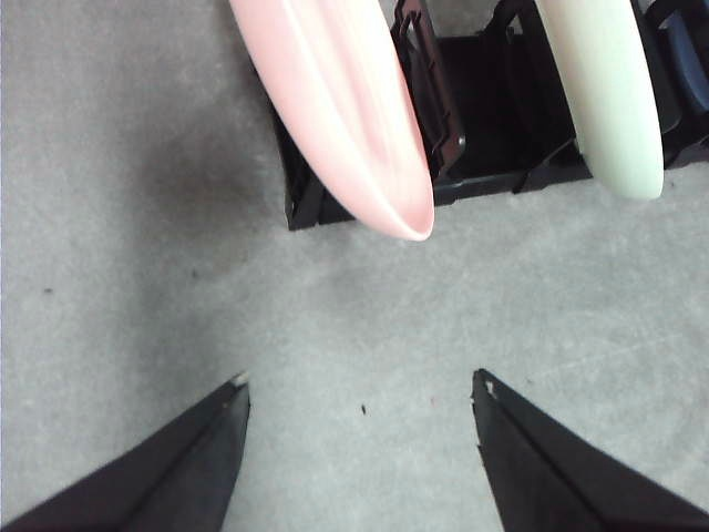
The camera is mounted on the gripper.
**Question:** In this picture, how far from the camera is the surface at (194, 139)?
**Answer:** approx. 308 millimetres

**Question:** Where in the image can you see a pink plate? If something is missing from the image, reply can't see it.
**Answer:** (334, 111)

